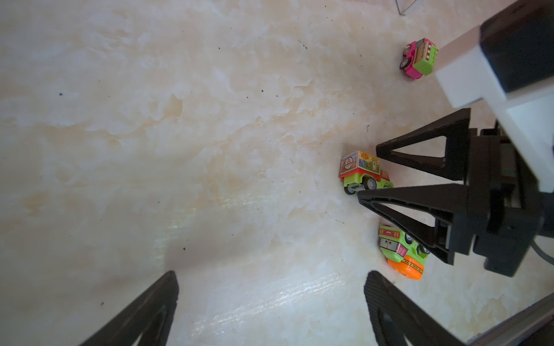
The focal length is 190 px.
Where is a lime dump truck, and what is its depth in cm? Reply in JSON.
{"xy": [362, 176], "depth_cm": 19.0}
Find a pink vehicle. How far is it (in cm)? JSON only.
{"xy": [420, 52], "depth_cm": 24.9}
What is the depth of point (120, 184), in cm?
15.3
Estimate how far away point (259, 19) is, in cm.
21.6
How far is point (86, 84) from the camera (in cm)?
15.7
